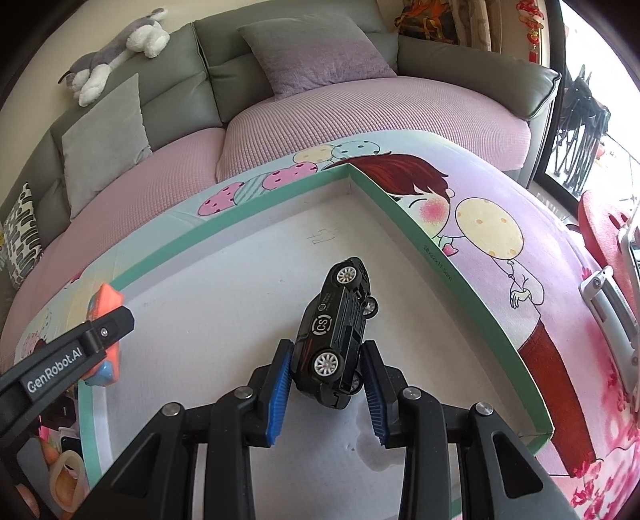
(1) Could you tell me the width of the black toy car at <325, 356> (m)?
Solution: The black toy car at <325, 356>: about 0.029 meters.
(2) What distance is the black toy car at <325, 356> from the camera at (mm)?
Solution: Around 94 millimeters.
